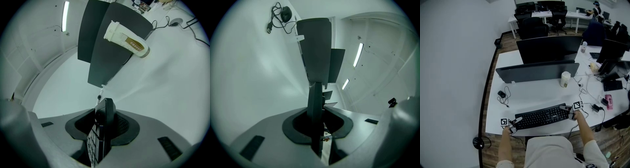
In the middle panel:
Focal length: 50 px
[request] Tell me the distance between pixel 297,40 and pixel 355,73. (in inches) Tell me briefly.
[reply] About 149.3 inches, straight-line.
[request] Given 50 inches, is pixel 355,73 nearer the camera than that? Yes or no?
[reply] no
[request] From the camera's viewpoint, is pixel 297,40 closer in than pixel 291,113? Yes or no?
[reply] no
